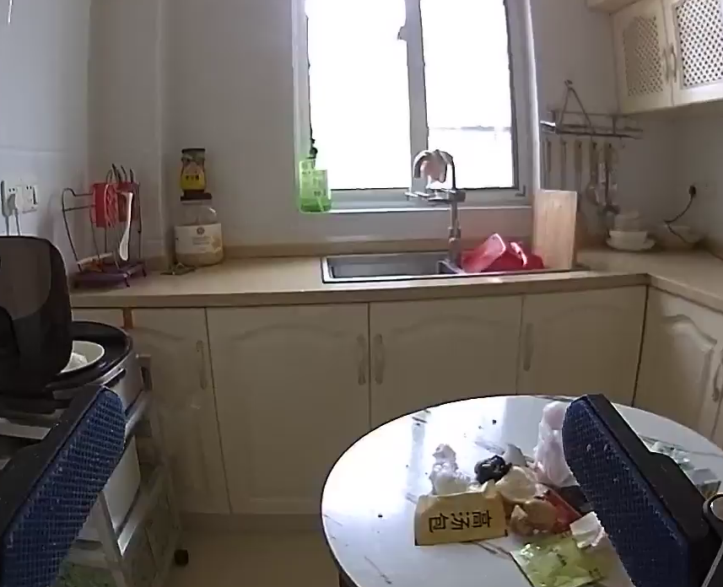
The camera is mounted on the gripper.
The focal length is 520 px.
- When you look at this picture and think about how far things are from the camera, which would you say is nearer, pixel x=380, y=170 or pixel x=280, y=492?
= pixel x=280, y=492
- When you look at this picture and think about how far things are from the camera, which would you say is nearer, pixel x=593, y=88 or pixel x=142, y=2?
= pixel x=142, y=2
- When you look at this picture and think about how far things are from the camera, which would you say is nearer, pixel x=361, y=384 or pixel x=291, y=190?
= pixel x=361, y=384
